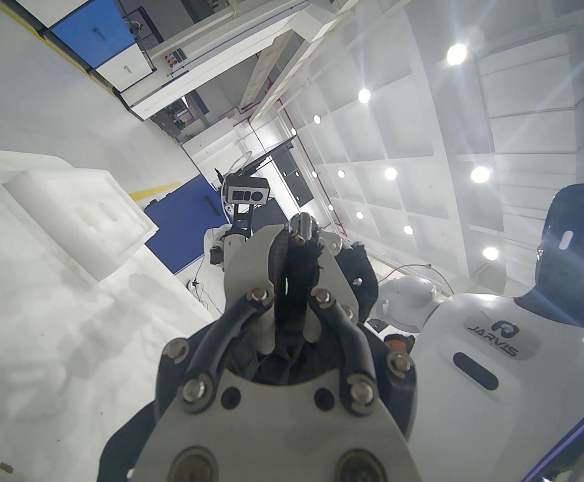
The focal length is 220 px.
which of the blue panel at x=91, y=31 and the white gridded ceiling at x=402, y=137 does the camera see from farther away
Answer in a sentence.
The farther one is the white gridded ceiling.
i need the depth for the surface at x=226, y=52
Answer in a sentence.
Its depth is about 4.28 m.
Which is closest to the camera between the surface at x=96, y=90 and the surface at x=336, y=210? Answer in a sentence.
The surface at x=96, y=90 is closest.
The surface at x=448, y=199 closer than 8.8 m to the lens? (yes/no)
yes
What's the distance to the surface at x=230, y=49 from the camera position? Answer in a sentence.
The depth is 4.22 m.
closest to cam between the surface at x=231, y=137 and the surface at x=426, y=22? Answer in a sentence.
The nearer one is the surface at x=426, y=22.
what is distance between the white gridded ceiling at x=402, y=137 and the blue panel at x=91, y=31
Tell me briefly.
Roughly 5.31 m.
